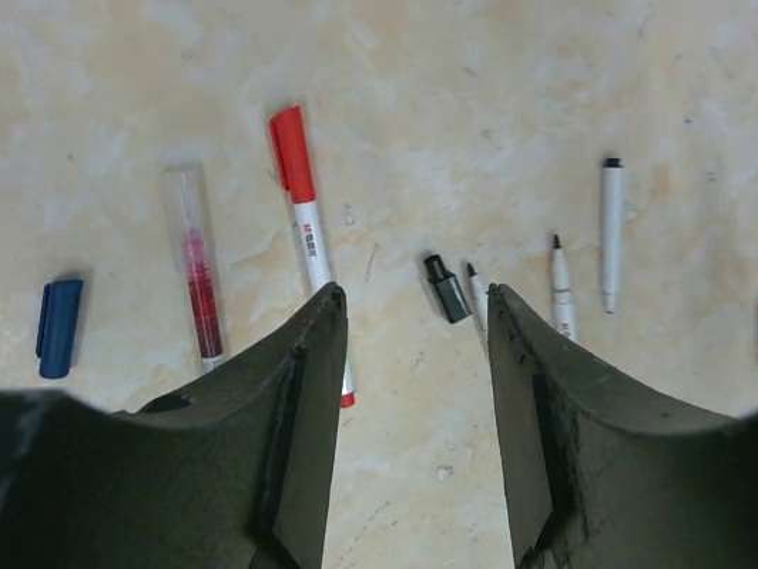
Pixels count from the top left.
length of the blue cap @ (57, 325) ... 4.2 centimetres
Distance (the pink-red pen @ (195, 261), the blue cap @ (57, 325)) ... 5.9 centimetres
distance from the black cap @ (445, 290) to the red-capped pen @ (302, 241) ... 7.1 centimetres
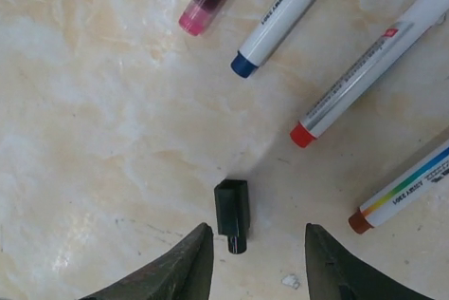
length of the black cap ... 3.5 centimetres
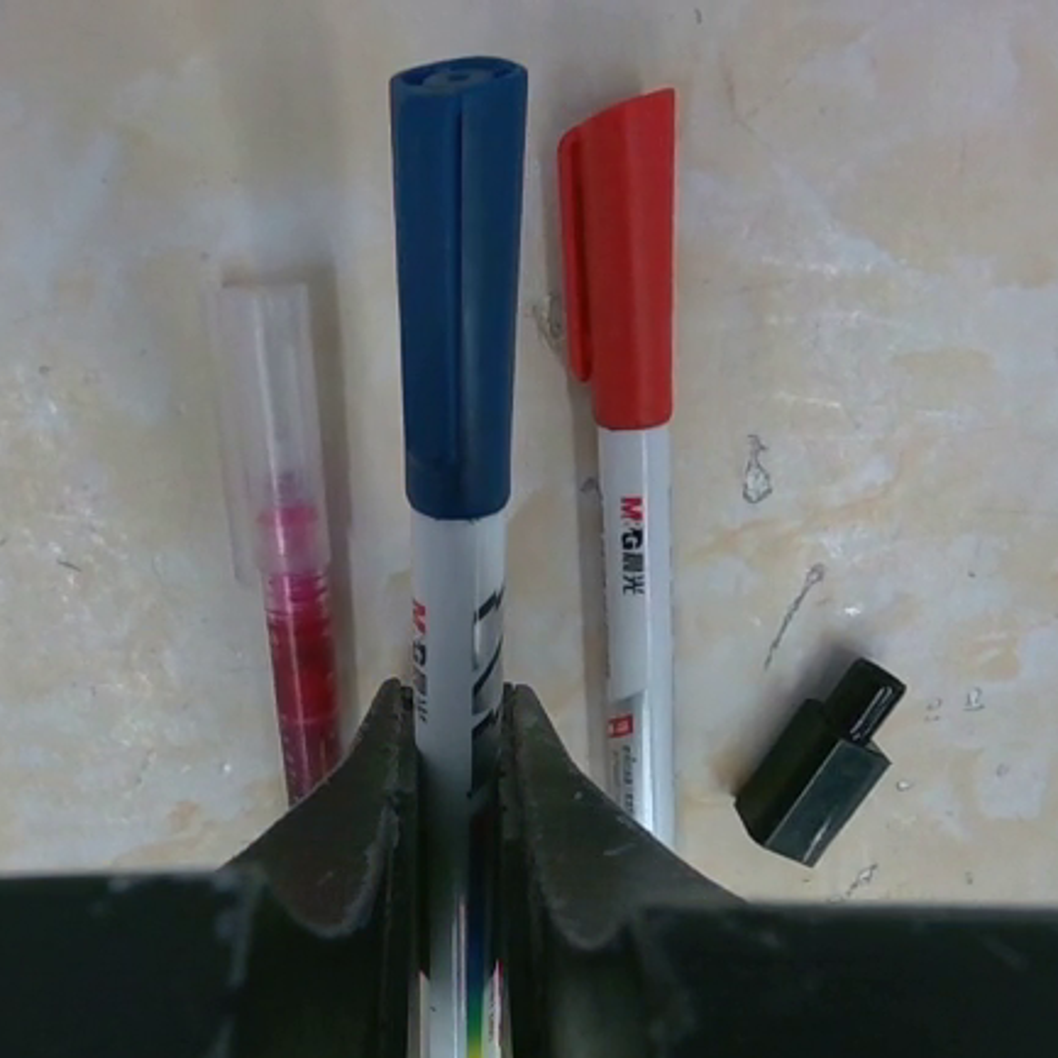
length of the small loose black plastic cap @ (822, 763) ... 3.3 centimetres
